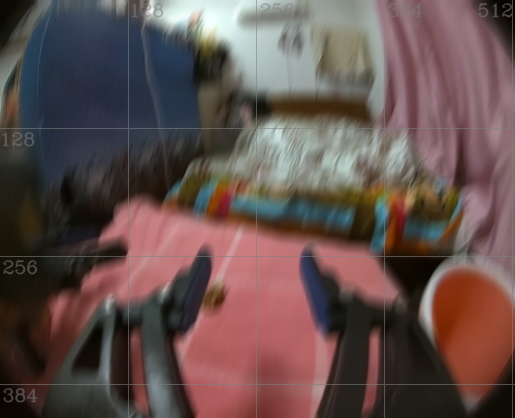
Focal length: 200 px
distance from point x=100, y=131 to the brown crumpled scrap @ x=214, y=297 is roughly 1025 mm
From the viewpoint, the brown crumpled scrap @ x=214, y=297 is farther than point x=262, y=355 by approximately 49 mm.
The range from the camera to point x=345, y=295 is 71 mm.
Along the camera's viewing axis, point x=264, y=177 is 748 mm out.
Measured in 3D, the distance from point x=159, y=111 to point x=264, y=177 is 949 mm.
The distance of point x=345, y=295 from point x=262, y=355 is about 94 mm.
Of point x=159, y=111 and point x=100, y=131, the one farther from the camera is point x=159, y=111.
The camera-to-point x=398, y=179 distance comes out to 656 mm.
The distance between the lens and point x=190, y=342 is 124 mm.
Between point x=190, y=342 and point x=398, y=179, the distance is 869 mm.
